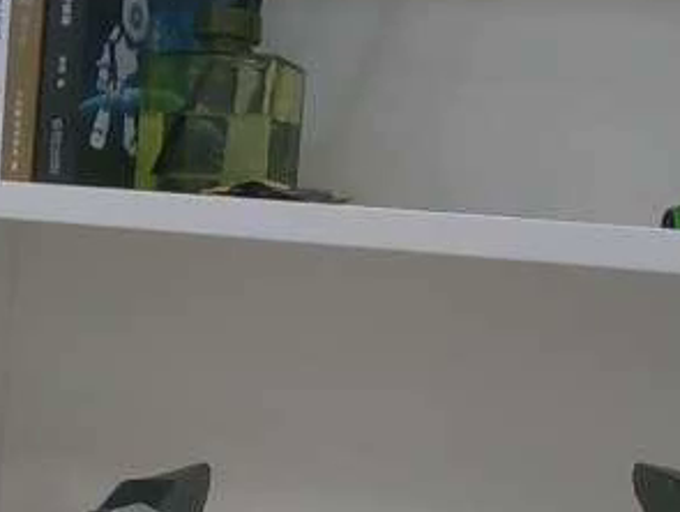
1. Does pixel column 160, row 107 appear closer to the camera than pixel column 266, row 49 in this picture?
Yes.
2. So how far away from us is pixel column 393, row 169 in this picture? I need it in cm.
Approximately 63.1 centimetres.
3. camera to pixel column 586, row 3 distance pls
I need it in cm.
Approximately 59.7 centimetres.
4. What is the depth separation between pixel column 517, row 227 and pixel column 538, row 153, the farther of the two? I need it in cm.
Approximately 22.6 centimetres.
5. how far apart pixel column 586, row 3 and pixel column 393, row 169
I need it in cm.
Approximately 17.0 centimetres.
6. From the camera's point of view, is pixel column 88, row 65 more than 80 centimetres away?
No.
